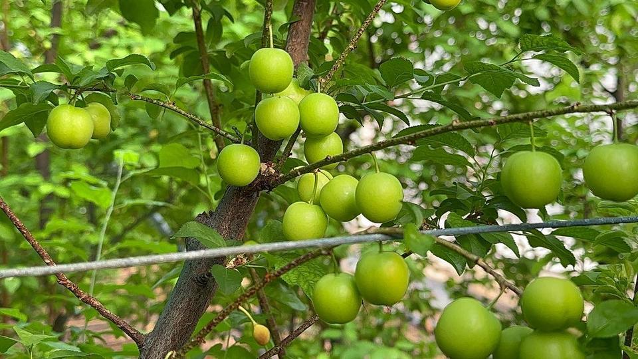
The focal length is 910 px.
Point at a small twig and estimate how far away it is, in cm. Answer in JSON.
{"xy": [187, 116], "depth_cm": 69.3}
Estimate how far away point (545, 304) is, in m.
0.492
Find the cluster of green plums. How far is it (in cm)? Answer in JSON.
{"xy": [317, 147], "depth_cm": 65.5}
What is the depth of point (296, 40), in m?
0.750
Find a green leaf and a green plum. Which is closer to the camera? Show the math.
Green leaf: pixel (545, 44), depth ≈ 63.9 cm
Green plum: pixel (551, 304), depth ≈ 49.1 cm
Depths: 49.1 < 63.9
Closer to the camera: green plum
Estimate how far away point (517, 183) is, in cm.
51.9
